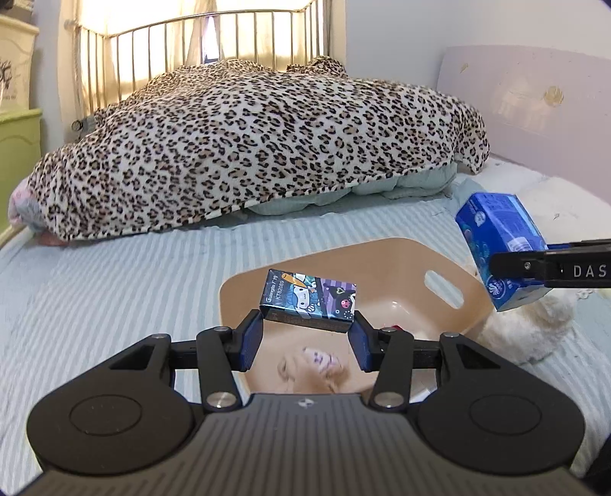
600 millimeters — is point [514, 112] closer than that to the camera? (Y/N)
N
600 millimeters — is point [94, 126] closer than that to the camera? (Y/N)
N
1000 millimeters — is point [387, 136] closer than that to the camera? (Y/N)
Y
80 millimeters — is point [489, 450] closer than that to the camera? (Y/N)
Y
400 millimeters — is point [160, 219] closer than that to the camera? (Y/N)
N
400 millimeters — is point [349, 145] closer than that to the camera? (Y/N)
N
